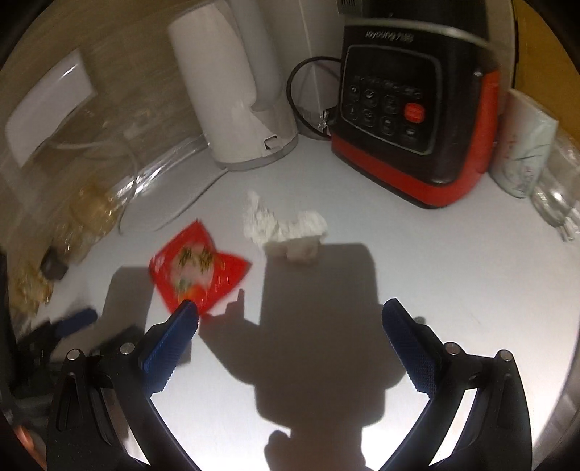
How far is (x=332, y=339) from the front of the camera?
15.6 cm

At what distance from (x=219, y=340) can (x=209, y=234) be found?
0.411ft

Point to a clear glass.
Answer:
(558, 203)

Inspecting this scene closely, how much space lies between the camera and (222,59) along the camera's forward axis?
0.187 metres

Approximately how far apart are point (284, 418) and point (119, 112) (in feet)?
1.587

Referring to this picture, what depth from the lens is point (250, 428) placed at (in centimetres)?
12.0

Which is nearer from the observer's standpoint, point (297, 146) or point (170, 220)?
point (170, 220)

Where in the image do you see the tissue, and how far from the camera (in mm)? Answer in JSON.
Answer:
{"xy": [283, 228], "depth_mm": 180}

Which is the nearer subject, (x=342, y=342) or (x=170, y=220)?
(x=342, y=342)

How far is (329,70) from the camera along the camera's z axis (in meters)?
0.256

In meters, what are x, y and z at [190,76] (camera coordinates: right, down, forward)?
(-0.130, -0.212, 0.215)

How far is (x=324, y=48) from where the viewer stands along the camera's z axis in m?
0.230

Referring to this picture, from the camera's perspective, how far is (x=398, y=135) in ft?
0.597

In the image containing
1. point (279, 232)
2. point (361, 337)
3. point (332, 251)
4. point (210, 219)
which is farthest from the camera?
point (210, 219)

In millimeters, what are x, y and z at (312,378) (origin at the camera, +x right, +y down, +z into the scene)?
(17, 103, 140)

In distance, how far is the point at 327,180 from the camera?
0.875ft

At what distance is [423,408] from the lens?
10.4 cm

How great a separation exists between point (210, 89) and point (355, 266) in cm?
26.6

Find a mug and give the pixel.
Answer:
(522, 145)

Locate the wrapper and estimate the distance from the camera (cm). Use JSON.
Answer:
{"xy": [198, 268], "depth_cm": 20.6}

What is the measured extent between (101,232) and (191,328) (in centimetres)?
36.2
